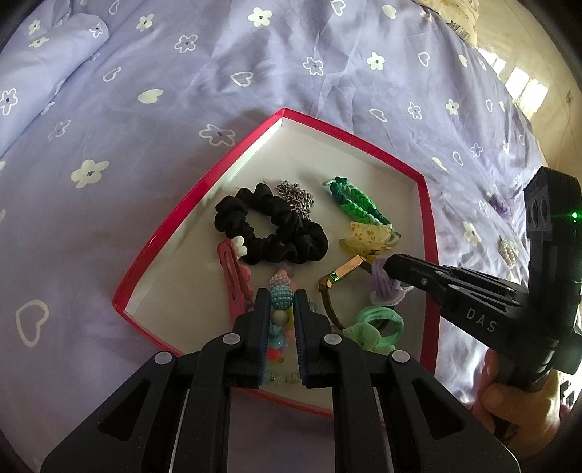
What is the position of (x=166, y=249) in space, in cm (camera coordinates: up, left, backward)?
(-0.7, 7.7, -13.7)

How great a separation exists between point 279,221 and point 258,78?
10.56 inches

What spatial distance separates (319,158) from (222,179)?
0.125 meters

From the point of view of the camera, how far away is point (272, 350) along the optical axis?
0.370 feet

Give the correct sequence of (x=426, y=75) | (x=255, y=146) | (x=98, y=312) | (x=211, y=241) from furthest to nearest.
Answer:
(x=426, y=75) → (x=255, y=146) → (x=211, y=241) → (x=98, y=312)

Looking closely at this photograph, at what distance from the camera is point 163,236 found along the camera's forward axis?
131 mm

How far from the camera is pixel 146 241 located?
5.56 inches

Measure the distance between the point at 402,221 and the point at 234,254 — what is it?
0.611ft

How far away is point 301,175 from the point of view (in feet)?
0.741

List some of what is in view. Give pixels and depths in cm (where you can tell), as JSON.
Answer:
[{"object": "bed", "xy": [291, 73], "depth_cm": 30.3}, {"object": "sunlit floor", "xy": [524, 84]}]

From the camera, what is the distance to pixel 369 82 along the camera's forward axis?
34.0 centimetres

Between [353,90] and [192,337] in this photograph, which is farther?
[353,90]

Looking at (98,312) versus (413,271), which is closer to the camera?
(98,312)

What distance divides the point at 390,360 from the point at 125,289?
0.442ft

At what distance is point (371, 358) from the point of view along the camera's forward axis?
0.228 ft

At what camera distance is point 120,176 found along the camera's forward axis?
161 mm

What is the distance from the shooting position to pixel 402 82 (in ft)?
1.127

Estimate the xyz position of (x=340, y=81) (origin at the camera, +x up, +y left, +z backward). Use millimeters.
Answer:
(294, -111, -332)
